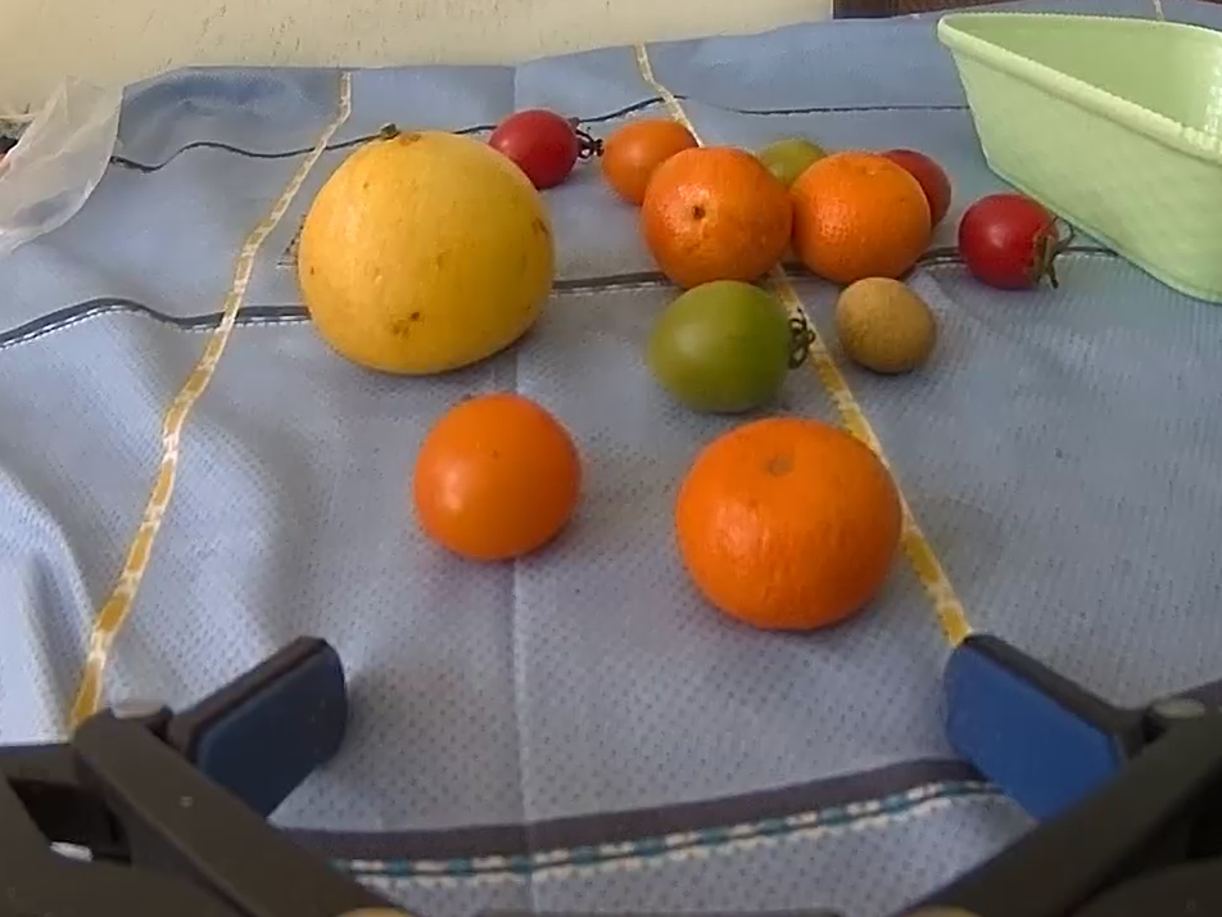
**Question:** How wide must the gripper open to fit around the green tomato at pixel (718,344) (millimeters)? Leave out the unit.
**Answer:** 31

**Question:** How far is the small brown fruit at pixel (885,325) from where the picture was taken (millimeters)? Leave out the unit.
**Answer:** 221

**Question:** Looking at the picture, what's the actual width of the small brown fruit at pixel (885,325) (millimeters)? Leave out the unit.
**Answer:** 25

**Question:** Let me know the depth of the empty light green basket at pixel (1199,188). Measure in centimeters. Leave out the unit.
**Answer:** 23

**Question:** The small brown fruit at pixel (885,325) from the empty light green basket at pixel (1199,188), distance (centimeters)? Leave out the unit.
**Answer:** 11

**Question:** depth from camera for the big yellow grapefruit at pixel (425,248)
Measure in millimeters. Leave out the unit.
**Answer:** 207

